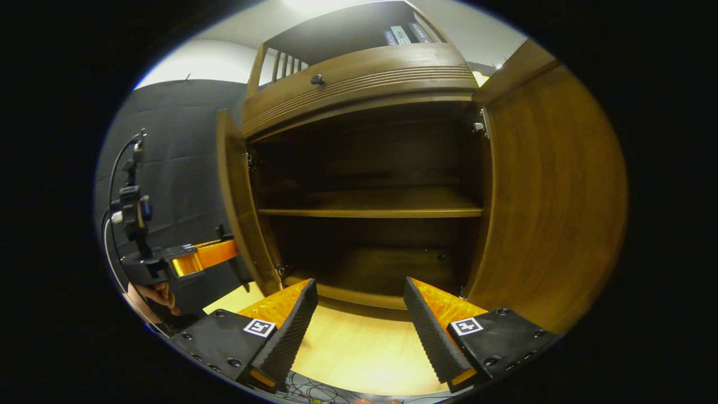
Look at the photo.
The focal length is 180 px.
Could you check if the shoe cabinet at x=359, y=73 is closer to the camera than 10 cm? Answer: no
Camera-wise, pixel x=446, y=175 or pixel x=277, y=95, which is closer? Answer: pixel x=277, y=95
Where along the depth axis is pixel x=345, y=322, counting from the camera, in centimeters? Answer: ~42.8 cm
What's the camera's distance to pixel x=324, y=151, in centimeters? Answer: ~63.7 cm
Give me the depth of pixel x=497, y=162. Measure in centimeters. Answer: ~18.2 cm
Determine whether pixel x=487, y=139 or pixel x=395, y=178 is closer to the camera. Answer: pixel x=487, y=139
